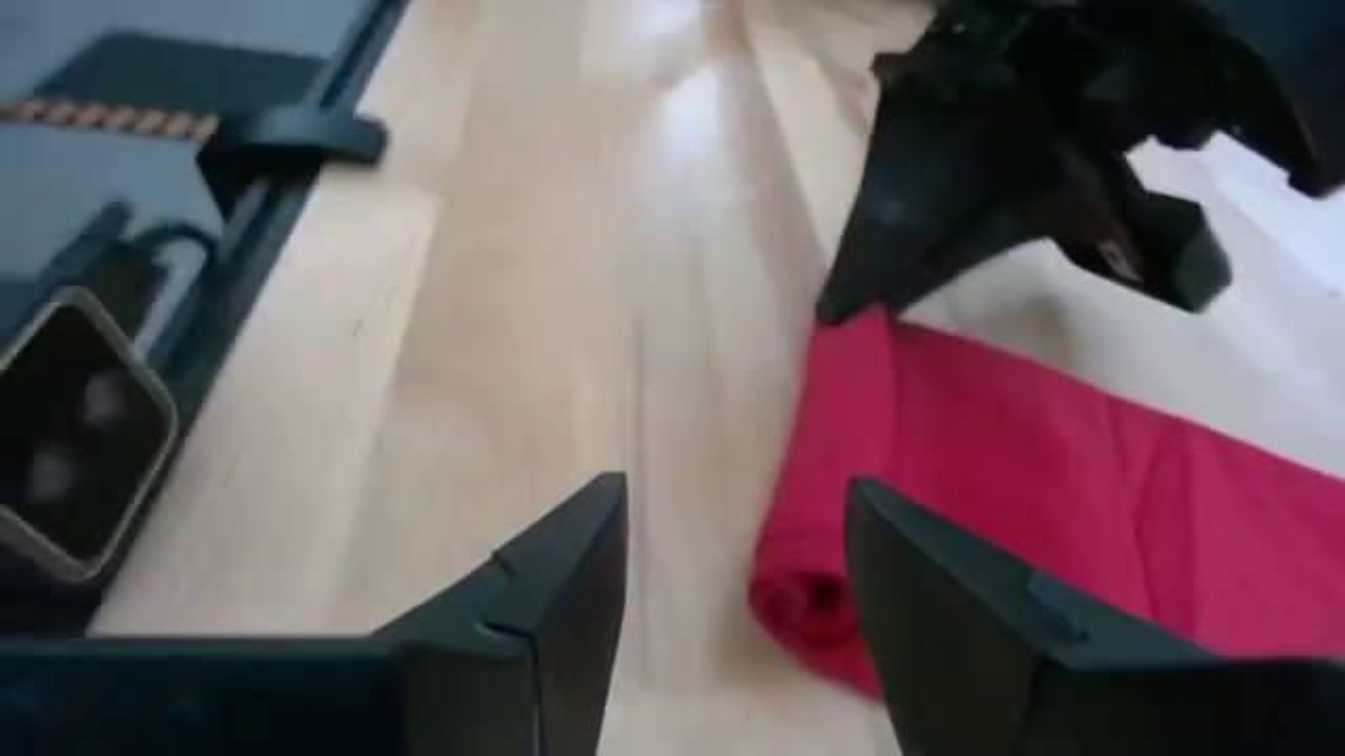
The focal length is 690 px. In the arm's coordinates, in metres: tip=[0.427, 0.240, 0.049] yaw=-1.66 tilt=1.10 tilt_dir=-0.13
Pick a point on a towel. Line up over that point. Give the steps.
Towel: pixel (1173, 521)
Going straight down, the gripper lands at: (698, 643)
Gap right in the image ~ 0.139 m
Gap up in the image ~ 0.041 m
Image right, in the arm's axes = (cos(yaw), sin(yaw)) = (cos(-1.66), sin(-1.66)) = (-0.089, -0.996)
Image up, in the arm's axes = (-sin(yaw), cos(yaw)) = (0.996, -0.089)
Move = gap right * image right + gap up * image up = 0.139 * (-0.089, -0.996) + 0.041 * (0.996, -0.089) = (0.028, -0.142) m
New position = tip + move = (0.427, 0.240) + (0.028, -0.142) = (0.455, 0.098) m
Distance to move = sqrt(0.028**2 + (-0.142)**2) = 0.145 m
Lined up already (within 0.02 m)? 0.145 >= 0.02, so no
